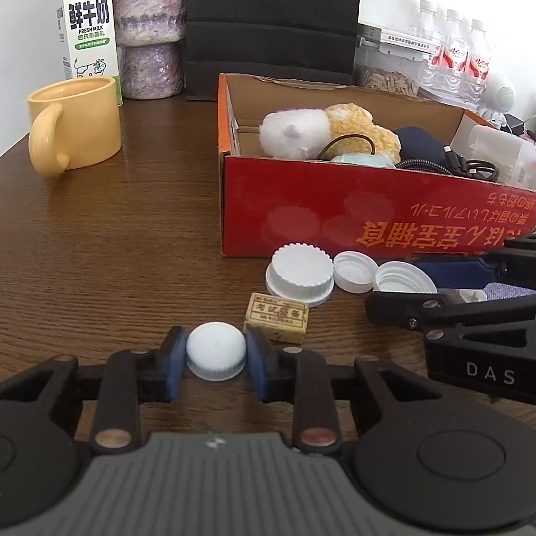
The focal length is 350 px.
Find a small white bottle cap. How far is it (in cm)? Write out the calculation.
Pixel: (216, 350)
Edges: (216, 321), (216, 381)
Apparent size = 381 - 321 = 60 px
Actual size: about 2.6 cm
Depth = focal length * actual size / apparent size = 350 * 2.6 / 60 = 15.2 cm
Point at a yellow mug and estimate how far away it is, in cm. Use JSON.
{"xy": [76, 126], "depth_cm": 29.8}
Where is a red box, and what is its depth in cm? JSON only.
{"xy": [359, 214], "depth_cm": 19.7}
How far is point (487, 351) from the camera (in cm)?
8.5
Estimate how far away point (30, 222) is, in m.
0.257
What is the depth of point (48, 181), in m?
0.312
